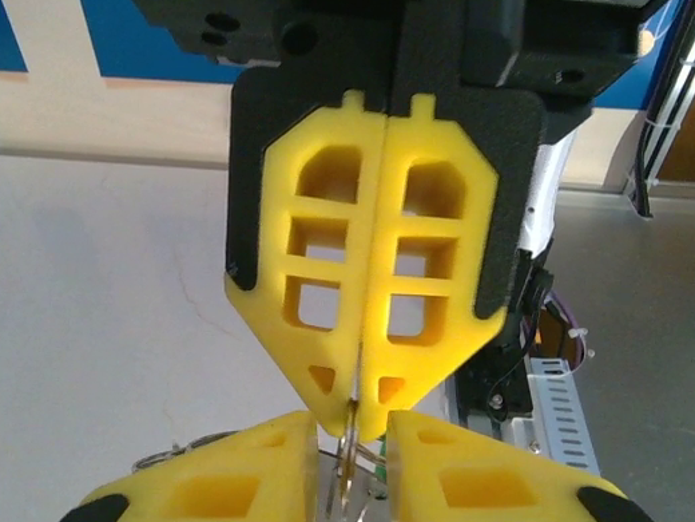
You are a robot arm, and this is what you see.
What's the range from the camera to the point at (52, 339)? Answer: 554 millimeters
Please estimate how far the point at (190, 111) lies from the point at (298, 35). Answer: 742 millimeters
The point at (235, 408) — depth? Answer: 498 millimeters
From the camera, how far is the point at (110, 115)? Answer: 791 millimeters
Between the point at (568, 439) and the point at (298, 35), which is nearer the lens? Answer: the point at (298, 35)
